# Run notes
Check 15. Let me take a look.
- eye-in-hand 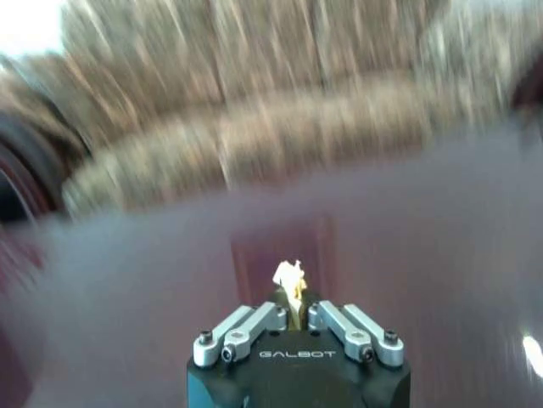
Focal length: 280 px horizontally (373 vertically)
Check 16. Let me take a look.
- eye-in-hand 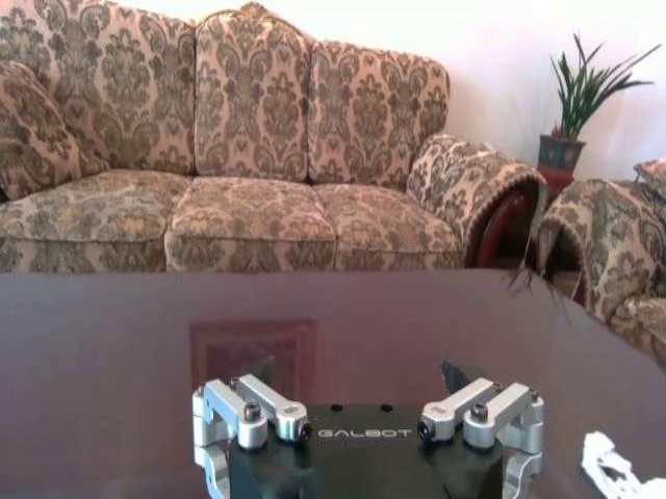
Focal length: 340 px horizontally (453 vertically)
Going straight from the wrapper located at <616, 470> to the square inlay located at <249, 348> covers 53.8 centimetres.
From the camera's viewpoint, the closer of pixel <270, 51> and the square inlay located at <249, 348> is the square inlay located at <249, 348>.
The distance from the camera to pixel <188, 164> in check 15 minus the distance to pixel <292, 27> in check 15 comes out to -49.2 centimetres.
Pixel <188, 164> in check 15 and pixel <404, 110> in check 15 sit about 80.6 centimetres from each other.
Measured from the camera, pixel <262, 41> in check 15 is 143.7 centimetres away.
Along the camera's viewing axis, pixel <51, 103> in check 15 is 99.5 centimetres out.
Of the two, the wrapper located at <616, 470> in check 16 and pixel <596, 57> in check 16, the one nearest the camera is the wrapper located at <616, 470> in check 16.
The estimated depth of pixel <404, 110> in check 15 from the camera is 103.5 centimetres.
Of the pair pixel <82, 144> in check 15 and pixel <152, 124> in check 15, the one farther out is pixel <152, 124> in check 15.
